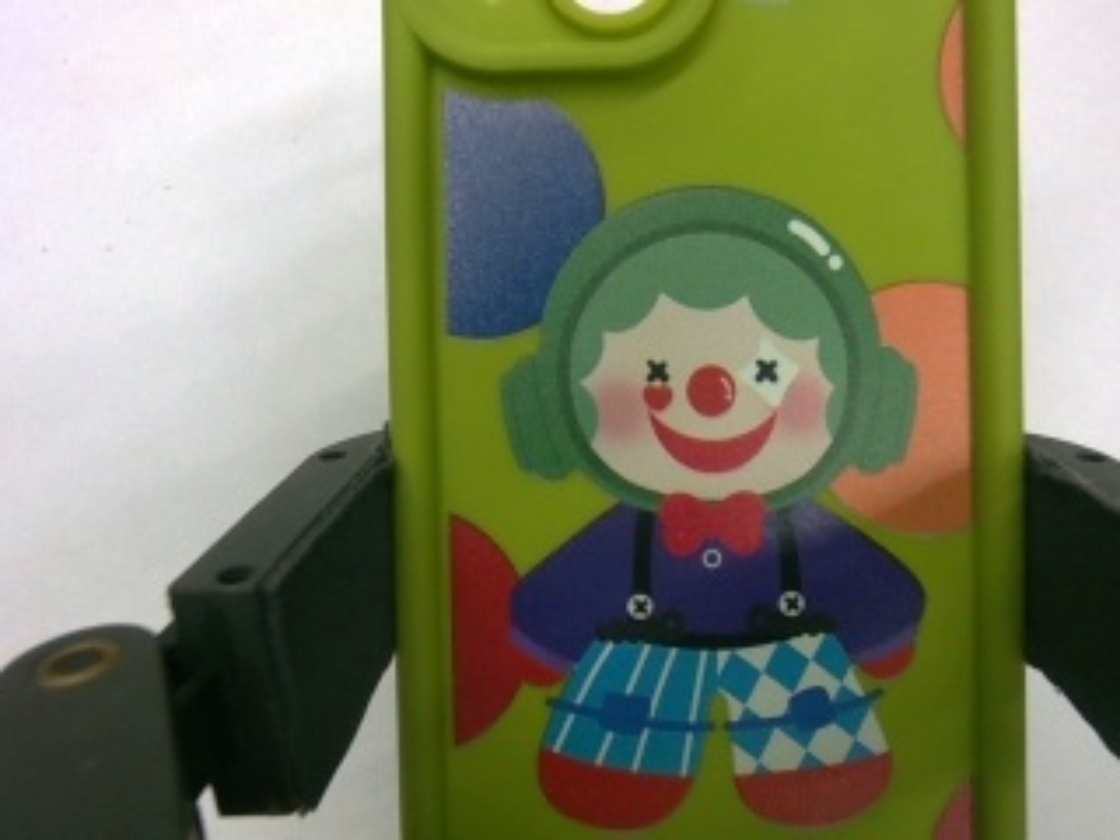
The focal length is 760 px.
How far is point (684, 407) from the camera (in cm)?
8.2
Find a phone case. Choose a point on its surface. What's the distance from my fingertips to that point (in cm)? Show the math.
Where the fingertips would meet: at (701, 470), depth ~ 11.4 cm
Phone case: at (705, 197), depth ~ 8.2 cm
Ahead = object depth - fingertip depth = 8.2 - 11.4 = -3.2 cm
Right of the fingertips ~ -0.2 cm
Down from the fingertips ~ -3.1 cm
Straight-line distance = sqrt(ahead**2 + right**2 + down**2) = sqrt((-3.2)**2 + (-0.2)**2 + (-3.1)**2) = 4.5 cm
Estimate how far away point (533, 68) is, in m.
0.08
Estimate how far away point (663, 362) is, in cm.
8.2
